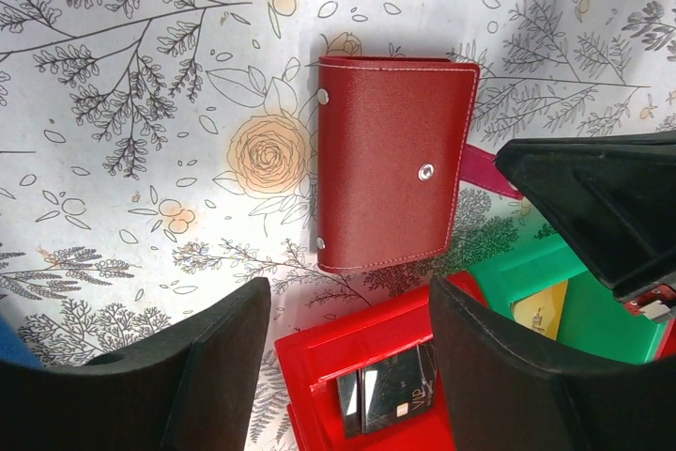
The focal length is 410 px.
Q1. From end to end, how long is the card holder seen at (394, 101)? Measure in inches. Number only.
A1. 4.1

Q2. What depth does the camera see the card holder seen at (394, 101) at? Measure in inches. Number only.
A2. 7.1

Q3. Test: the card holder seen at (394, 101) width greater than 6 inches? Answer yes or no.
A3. no

